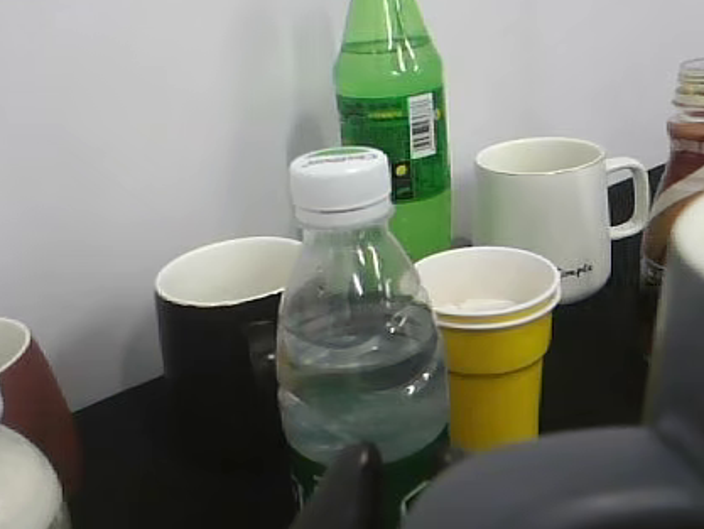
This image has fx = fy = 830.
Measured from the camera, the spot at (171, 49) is 45.1 centimeters away.
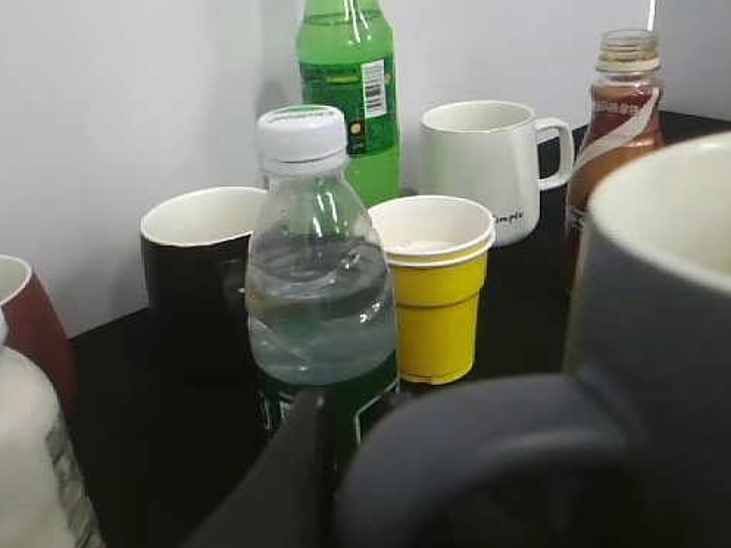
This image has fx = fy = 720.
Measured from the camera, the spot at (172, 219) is 40.6 centimeters away.
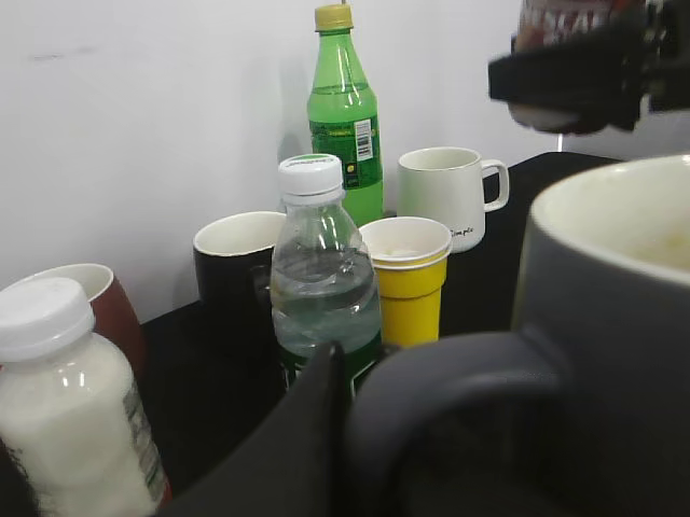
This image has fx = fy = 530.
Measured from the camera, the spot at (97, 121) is 39.6 centimeters away.
